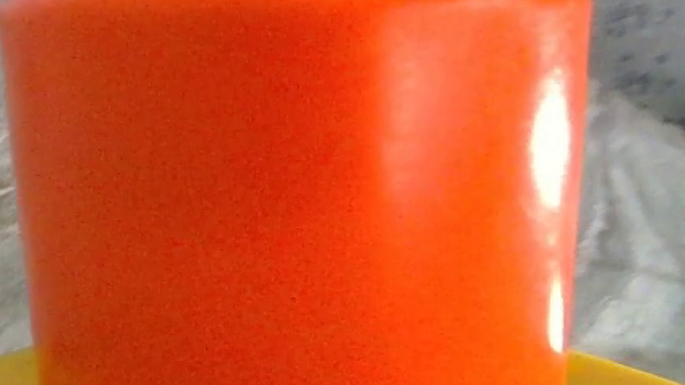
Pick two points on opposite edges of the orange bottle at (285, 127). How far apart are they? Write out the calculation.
Physical size ≈ 4.9 cm
Edge pixels: (12, 127), (580, 127)
Apparent size = 580 - 12 = 568 px
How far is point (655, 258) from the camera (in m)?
0.515
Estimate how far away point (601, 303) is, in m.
0.471
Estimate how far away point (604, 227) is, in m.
0.517
